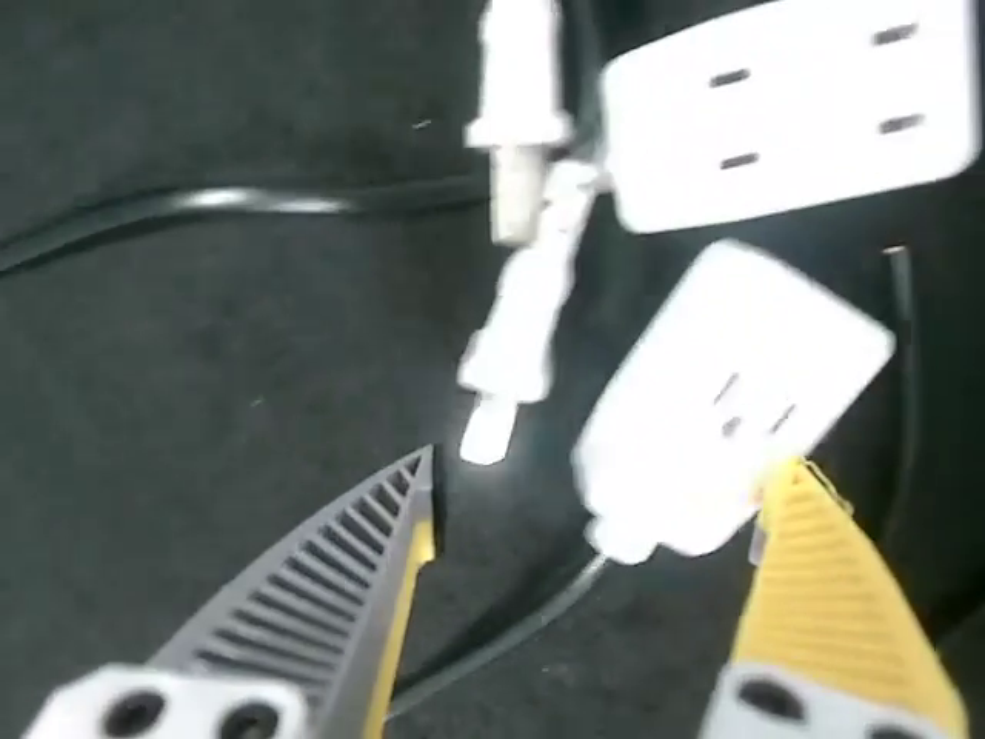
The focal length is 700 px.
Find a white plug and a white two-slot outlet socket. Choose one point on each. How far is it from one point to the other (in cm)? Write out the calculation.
White plug: pixel (754, 357), depth ≈ 10.6 cm
White two-slot outlet socket: pixel (777, 107), depth ≈ 9.7 cm
Difference in the image plane ≈ 3.5 cm
Depth difference = 10.6 − 9.7 = 0.9 cm
Total distance = √(difference in the image plane² + depth difference²) = √(3.5² + 0.9²) = 3.6 cm
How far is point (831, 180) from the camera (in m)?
0.098
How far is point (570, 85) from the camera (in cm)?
11.2
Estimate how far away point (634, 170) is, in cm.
10.4
